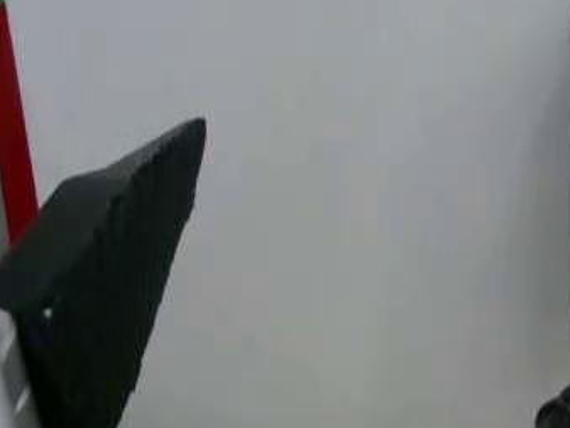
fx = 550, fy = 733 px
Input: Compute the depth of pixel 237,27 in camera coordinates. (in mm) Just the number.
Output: 577
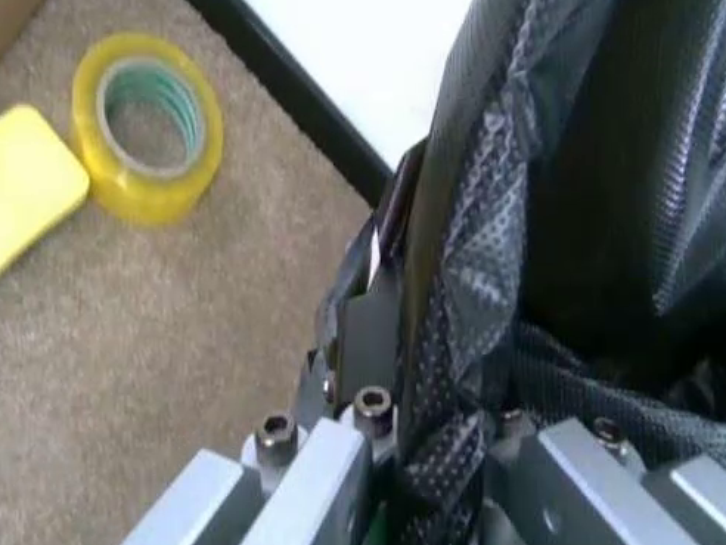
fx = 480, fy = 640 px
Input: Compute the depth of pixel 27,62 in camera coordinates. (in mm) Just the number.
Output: 397
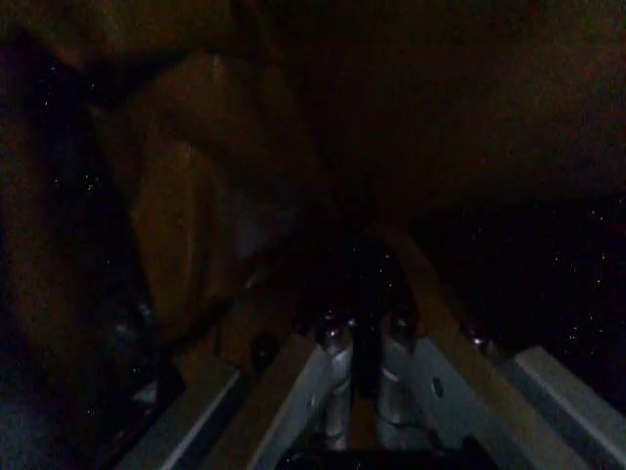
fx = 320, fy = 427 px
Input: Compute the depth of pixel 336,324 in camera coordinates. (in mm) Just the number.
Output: 91
